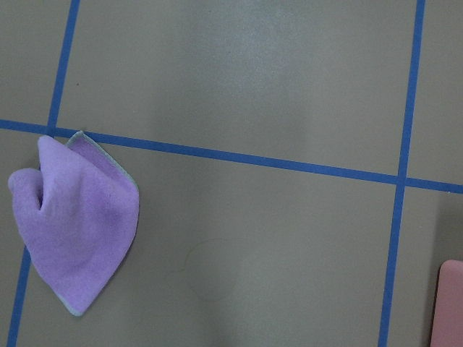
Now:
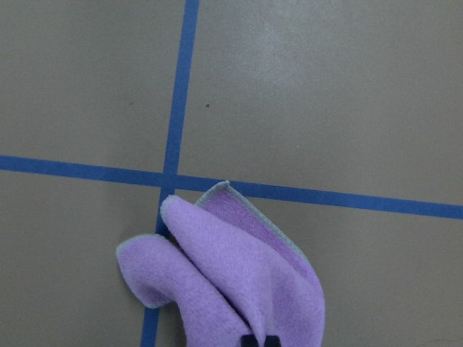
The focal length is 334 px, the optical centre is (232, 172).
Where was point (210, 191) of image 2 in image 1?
[73, 137]
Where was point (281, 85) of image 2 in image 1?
[126, 73]
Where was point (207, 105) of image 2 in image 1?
[78, 84]
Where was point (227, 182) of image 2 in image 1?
[81, 132]
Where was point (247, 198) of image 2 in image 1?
[99, 143]
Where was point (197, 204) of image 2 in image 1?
[65, 145]
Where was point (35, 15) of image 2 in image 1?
out of view
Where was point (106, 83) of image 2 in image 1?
[15, 69]
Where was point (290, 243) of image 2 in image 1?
[124, 172]
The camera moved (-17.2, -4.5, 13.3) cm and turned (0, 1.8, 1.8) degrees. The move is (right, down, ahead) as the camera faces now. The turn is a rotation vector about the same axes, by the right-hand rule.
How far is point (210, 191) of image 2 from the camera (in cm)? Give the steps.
Same point in image 1: (73, 137)
Lens distortion: small
With the camera's turn undone = (73, 137) rotated by (0, -1.8, -1.8) degrees = (59, 142)
Disparity in x = 59 - 210 = -151 px
Pixels from centre = 59 - 232 = -173 px
Depth = (focal length · move right - pixels from centre · move ahead) / disparity = (334 · (-17.2) - (-173) · 13.3) / (-151) = (-5744.8 - (-2300.9)) / (-151) = -3443.9 / (-151) = 22.8 cm
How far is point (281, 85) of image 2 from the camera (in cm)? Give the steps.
Same point in image 1: (126, 73)
Lens distortion: small
With the camera's turn undone = (126, 73) rotated by (0, -1.8, -1.8) degrees = (111, 76)
Disparity in x = 111 - 281 = -170 px
Pixels from centre = 111 - 232 = -121 px
Depth = (focal length · move right - pixels from centre · move ahead) / disparity = (334 · (-17.2) - (-121) · 13.3) / (-170) = (-5744.8 - (-1609.3)) / (-170) = -4135.5 / (-170) = 24.3 cm
